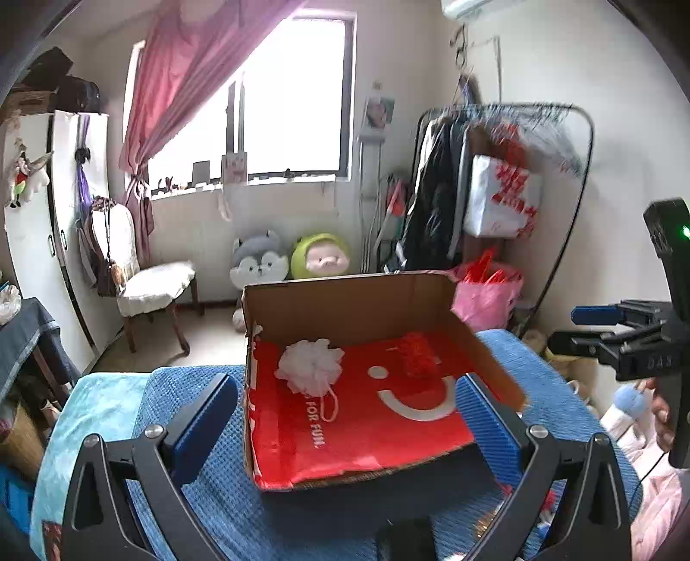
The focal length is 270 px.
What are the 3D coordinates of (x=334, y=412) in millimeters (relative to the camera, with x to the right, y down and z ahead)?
(-15, 157, 347)

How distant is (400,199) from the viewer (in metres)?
1.70

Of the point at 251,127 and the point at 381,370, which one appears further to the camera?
the point at 251,127

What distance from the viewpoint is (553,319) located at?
2.968 feet

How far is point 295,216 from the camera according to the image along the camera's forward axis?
1.75 meters

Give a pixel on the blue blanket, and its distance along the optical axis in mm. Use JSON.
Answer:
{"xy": [223, 496], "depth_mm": 221}

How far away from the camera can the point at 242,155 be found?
1536 millimetres

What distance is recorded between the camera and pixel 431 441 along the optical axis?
30.7 centimetres

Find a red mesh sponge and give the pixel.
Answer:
(414, 354)

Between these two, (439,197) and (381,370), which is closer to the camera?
(381,370)

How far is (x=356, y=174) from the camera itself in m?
1.70

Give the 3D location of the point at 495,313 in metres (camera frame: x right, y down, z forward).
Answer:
(0.578, 0.055, 0.909)

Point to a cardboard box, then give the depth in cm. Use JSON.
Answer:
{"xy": [345, 302], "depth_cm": 43.5}

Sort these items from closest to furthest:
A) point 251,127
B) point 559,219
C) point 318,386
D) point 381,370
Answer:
point 318,386
point 381,370
point 559,219
point 251,127

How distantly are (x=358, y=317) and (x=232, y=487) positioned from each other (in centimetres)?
33.3

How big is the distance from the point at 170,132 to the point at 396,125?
159.1cm

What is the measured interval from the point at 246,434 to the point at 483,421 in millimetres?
254

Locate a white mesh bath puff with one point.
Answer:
(312,371)

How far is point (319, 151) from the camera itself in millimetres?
1683

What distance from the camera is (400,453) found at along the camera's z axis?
0.29 meters

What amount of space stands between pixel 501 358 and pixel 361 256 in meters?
1.58

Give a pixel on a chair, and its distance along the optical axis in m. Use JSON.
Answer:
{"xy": [151, 285], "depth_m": 1.288}
